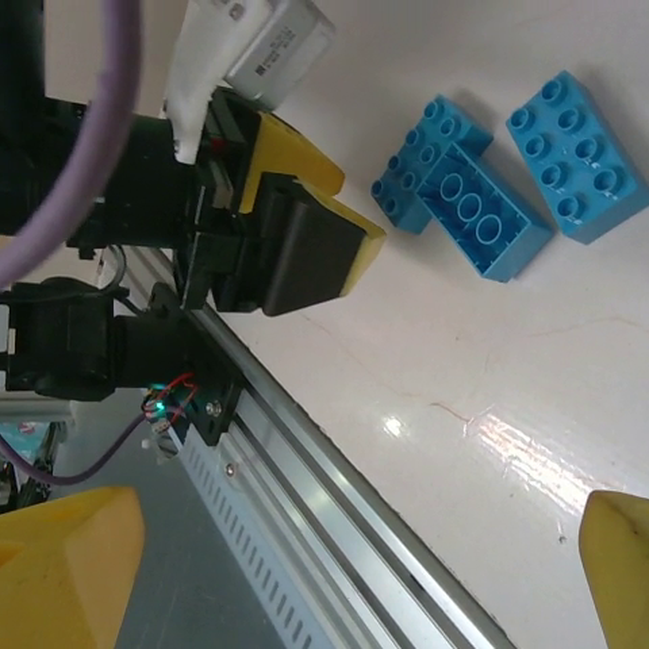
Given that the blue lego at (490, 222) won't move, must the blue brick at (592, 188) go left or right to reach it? left
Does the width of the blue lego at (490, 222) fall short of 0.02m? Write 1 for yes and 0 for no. 0
